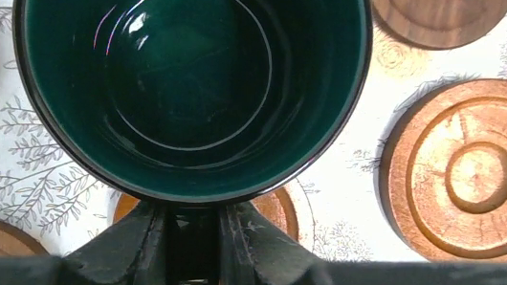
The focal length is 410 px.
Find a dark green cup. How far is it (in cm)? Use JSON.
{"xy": [193, 28], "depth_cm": 14.5}
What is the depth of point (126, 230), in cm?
9.2
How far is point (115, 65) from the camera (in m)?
0.143
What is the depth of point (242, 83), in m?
0.149
